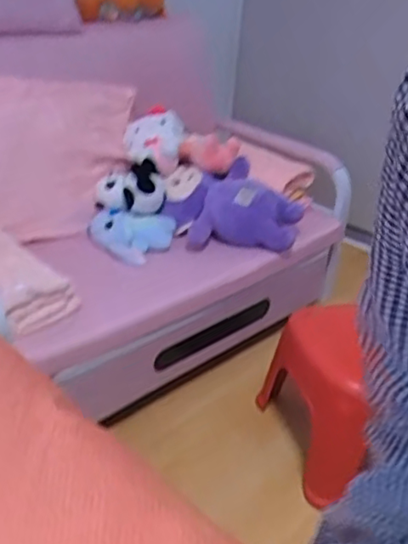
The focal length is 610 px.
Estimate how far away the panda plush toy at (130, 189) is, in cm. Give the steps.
Edge pixels: (96, 186), (165, 186)
Real size ~ 19.7 cm
Size in the image = 165 - 96 = 69 px
Distance = focal length * real size / size in the image = 610 * 19.7 / 69 = 174.2 cm
